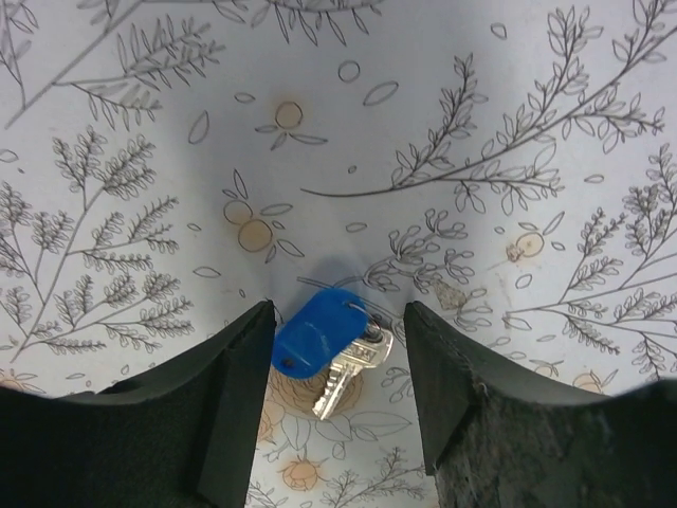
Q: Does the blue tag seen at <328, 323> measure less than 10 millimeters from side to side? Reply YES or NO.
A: NO
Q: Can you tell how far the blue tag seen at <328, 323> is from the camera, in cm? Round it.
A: 15 centimeters
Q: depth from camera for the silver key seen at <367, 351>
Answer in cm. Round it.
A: 16 centimeters
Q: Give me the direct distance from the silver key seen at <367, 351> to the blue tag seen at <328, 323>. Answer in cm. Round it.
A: 2 centimeters
